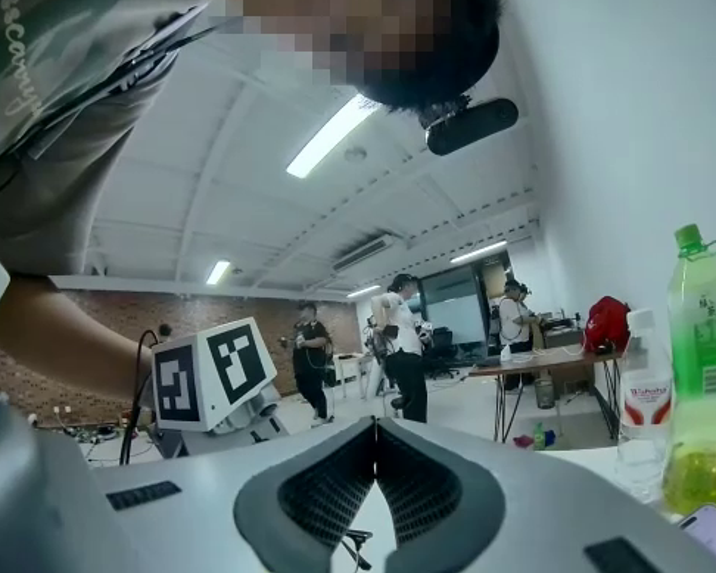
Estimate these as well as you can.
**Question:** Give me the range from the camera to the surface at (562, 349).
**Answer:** 3.6 ft

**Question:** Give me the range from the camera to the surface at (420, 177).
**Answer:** 8.7 ft

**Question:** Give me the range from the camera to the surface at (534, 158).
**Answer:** 6.9 ft

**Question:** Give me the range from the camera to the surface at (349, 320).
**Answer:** 17.6 ft

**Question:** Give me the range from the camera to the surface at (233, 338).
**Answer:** 0.5 ft

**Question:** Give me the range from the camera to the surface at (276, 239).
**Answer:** 11.8 ft

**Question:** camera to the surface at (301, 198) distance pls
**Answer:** 9.1 ft

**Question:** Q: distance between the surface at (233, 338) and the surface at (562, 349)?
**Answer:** 5.7 ft

